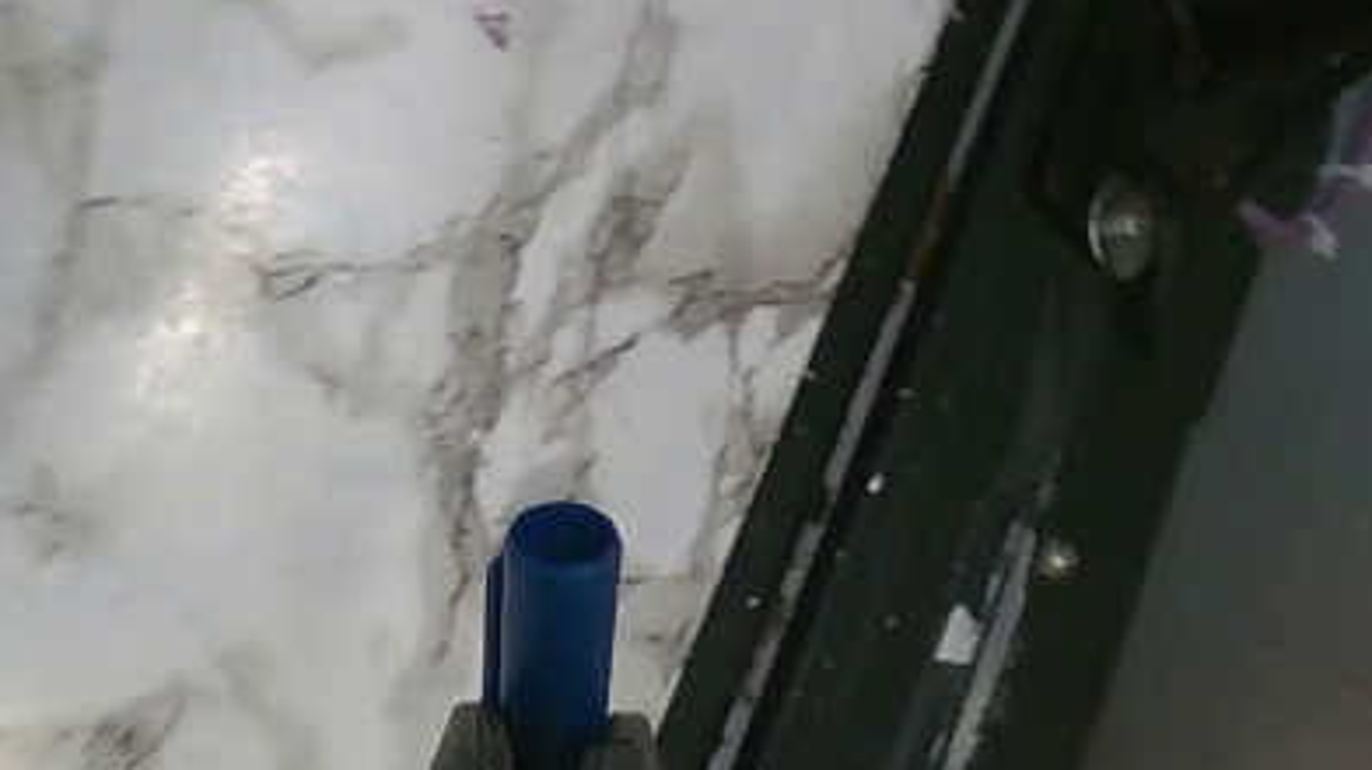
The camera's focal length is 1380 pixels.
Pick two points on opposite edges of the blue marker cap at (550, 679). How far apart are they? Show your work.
Actual size ≈ 1.2 cm
Edge pixels: (487, 674), (605, 685)
Size in the image = √((605 − 487)² + (685 − 674)²) = 119 px
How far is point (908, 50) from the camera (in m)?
0.347
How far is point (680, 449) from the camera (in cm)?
31.3
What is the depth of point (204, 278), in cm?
24.3
